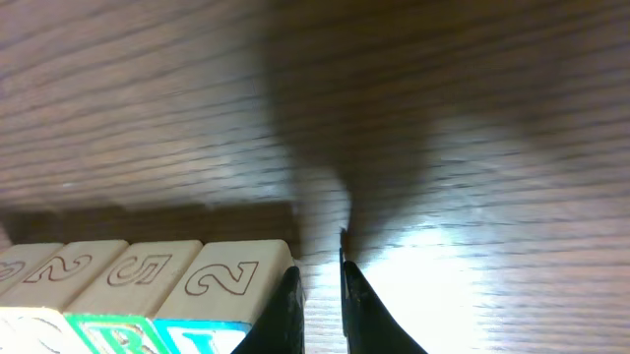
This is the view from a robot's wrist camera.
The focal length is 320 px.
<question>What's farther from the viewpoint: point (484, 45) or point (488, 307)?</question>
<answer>point (488, 307)</answer>
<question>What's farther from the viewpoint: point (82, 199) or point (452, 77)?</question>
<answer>point (82, 199)</answer>
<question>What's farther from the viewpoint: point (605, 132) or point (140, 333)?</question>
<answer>point (140, 333)</answer>
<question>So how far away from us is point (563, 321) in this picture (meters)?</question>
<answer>0.094 meters</answer>
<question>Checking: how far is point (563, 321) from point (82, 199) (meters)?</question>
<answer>0.158 meters</answer>
